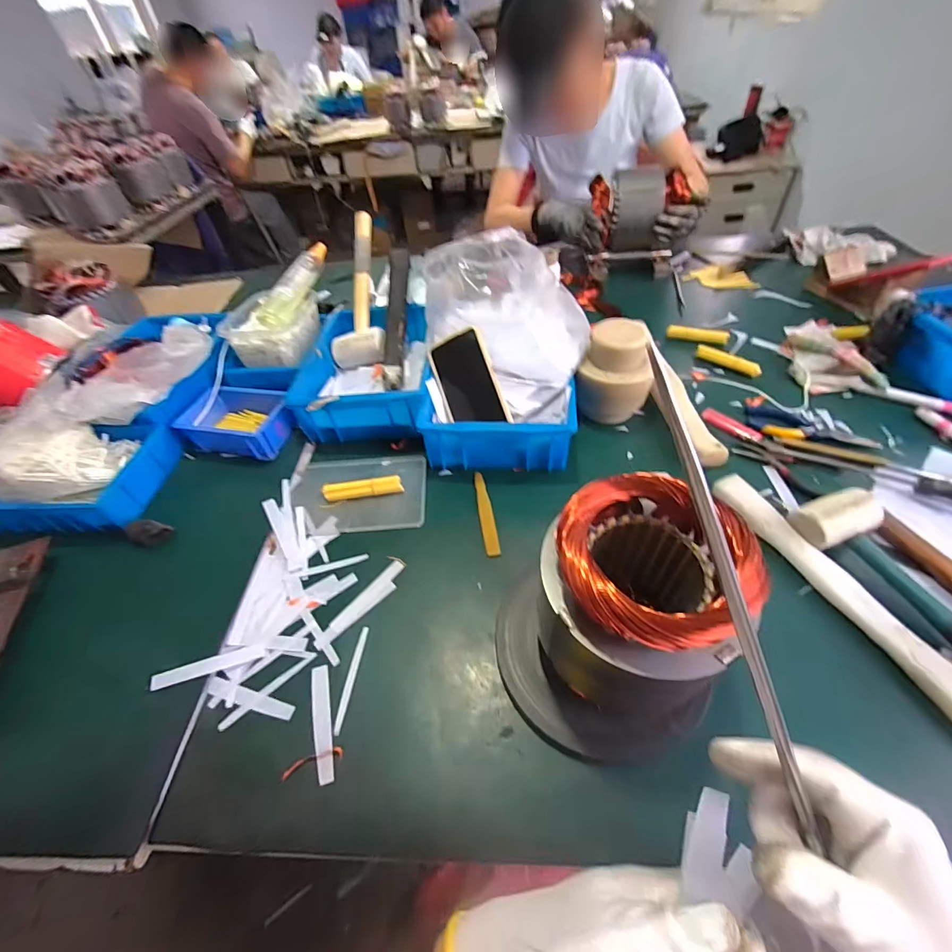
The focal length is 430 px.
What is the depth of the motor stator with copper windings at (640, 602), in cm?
34.1
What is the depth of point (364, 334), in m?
0.72
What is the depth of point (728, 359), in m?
0.69
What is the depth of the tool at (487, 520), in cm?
53.3
